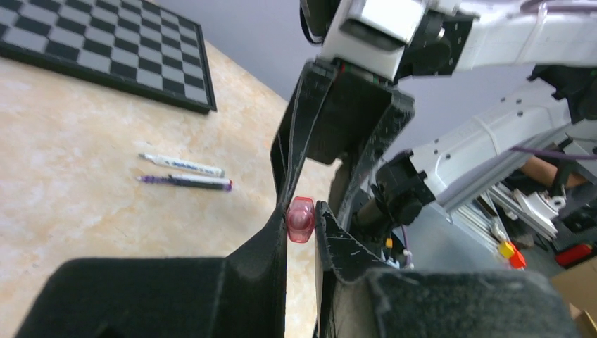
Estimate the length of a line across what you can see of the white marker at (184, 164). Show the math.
Actual span ≈ 11.1 cm
Opposite edges: (138, 155), (224, 173)
Span in the image = √((224 - 138)² + (173 - 155)²) = 88 px
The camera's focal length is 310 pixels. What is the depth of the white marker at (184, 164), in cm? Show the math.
Distance = focal length · actual span / span in the image = 310 · 11.1 / 88 = 39.1 cm
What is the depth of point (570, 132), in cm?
73.0
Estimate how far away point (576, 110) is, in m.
0.372
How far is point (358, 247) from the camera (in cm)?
9.1
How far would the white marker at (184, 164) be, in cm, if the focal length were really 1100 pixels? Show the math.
Distance = focal length · actual span / span in the image = 1100 · 11.1 / 88 = 138.8 cm
